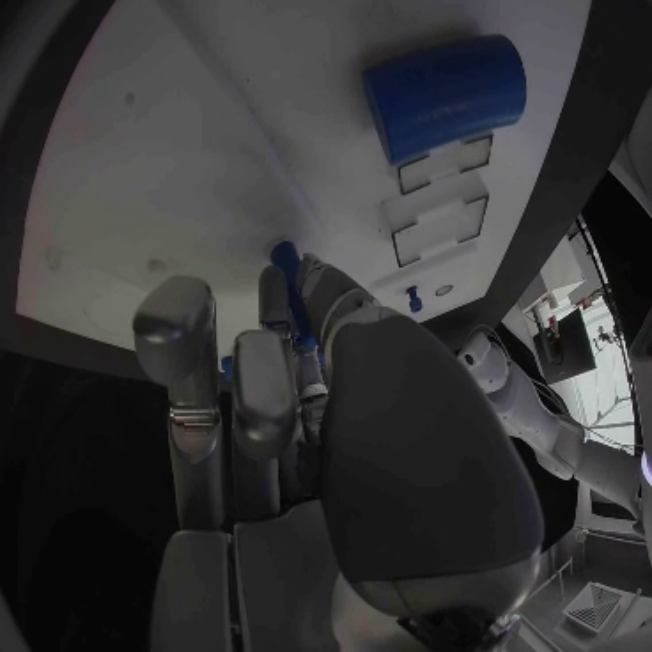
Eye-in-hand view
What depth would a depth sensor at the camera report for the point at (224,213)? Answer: 0.108 m
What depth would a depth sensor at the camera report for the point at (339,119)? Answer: 0.096 m
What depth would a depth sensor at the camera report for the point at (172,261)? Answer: 0.120 m
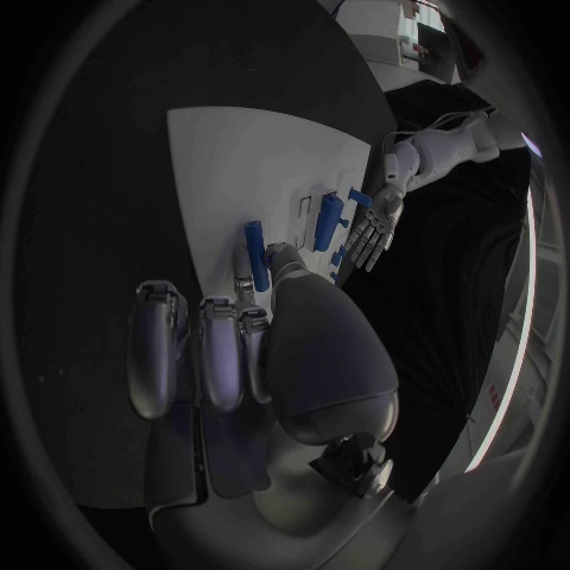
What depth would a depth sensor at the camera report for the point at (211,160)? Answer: 0.090 m
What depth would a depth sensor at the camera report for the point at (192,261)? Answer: 0.113 m
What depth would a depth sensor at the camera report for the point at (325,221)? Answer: 0.201 m
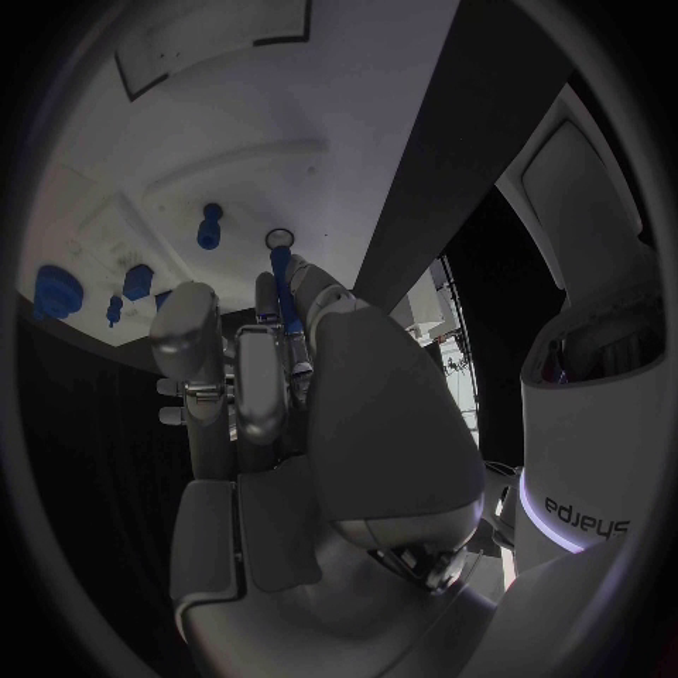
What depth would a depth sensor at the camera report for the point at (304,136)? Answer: 0.076 m
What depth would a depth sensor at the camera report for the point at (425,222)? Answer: 0.161 m
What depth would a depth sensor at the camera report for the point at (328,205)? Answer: 0.122 m
